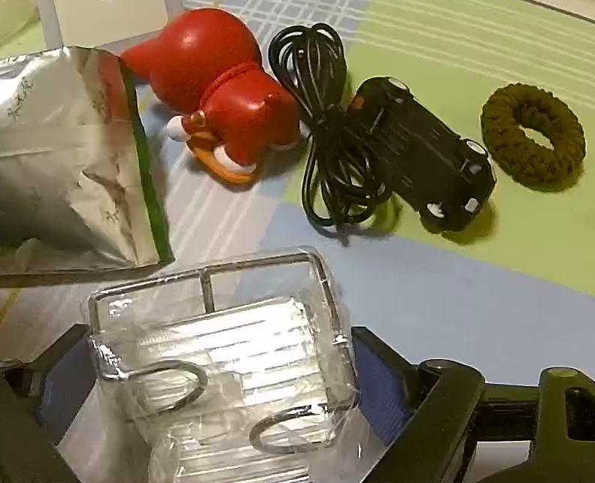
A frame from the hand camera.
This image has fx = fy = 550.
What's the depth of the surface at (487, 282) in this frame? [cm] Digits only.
19.4
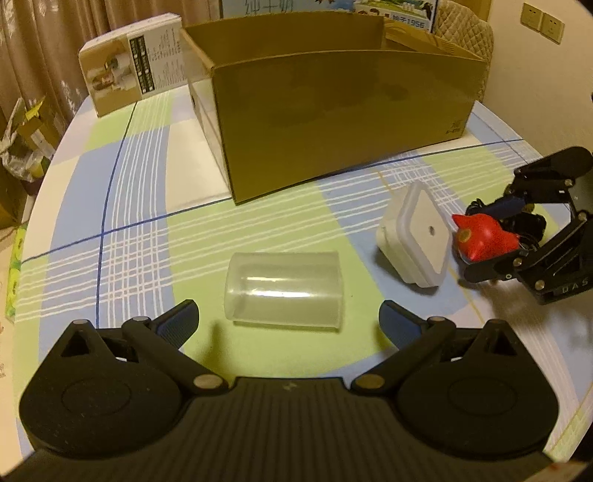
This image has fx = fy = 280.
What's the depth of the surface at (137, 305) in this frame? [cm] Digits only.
18.6
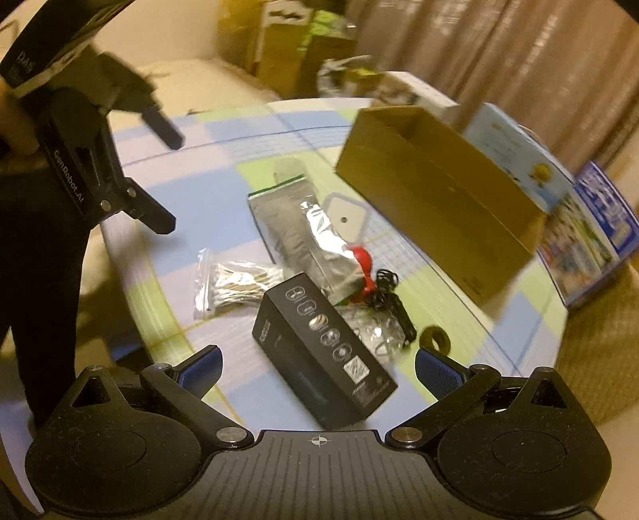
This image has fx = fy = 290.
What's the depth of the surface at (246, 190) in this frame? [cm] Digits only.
40.1
